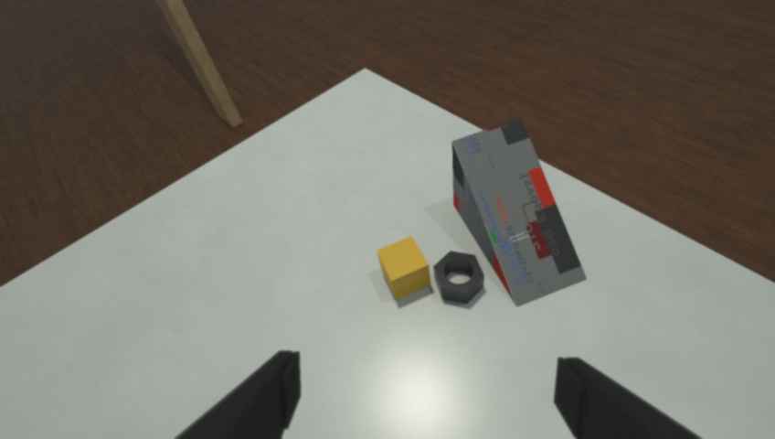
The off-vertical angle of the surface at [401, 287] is 0°.
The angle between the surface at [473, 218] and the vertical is 0°.
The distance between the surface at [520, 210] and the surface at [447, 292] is 7.9 centimeters.
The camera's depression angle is 50°.
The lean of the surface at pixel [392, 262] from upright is 90°.
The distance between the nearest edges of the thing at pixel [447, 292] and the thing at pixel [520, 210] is 1.2 centimeters.
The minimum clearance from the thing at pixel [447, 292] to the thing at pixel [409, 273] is 0.4 centimeters.
